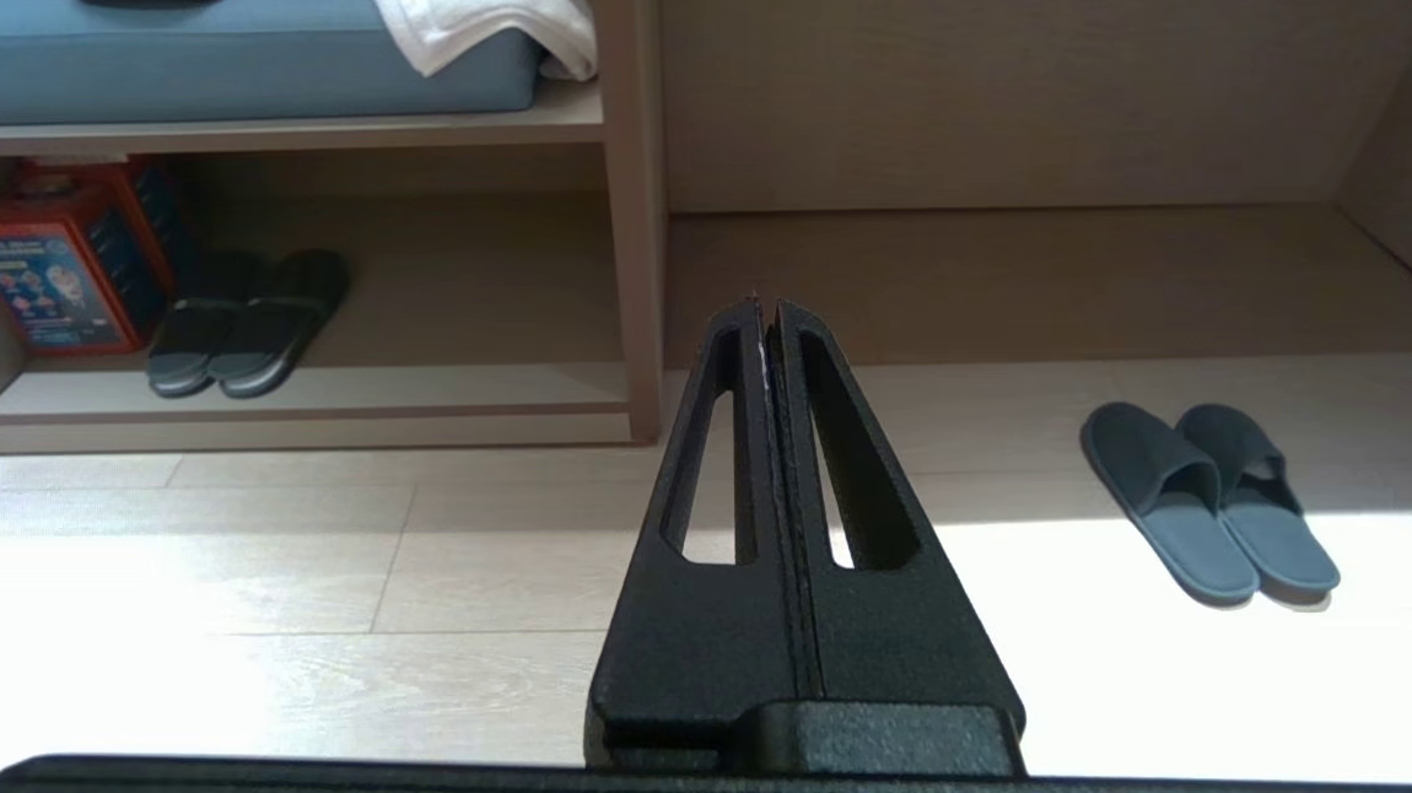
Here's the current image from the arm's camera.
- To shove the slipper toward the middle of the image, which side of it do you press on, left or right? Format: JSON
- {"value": "right"}
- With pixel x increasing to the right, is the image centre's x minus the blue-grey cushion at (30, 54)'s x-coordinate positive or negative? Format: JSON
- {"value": "positive"}
